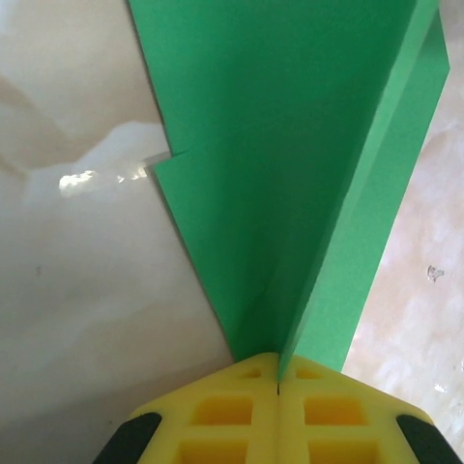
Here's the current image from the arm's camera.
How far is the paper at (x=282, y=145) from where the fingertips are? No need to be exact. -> I estimate 2 in.
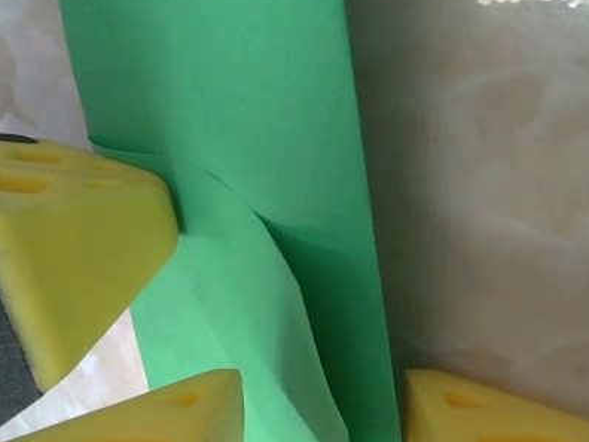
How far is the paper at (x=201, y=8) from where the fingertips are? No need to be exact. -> I estimate 3 in.
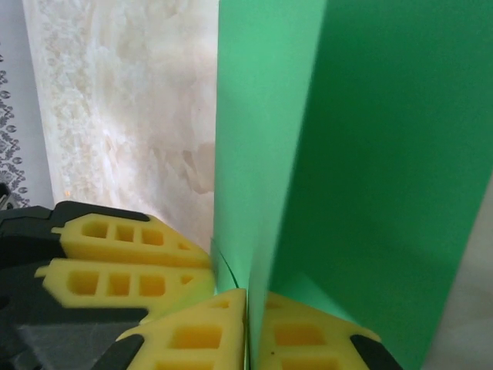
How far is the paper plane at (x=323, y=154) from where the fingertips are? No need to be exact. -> I estimate 2 in.
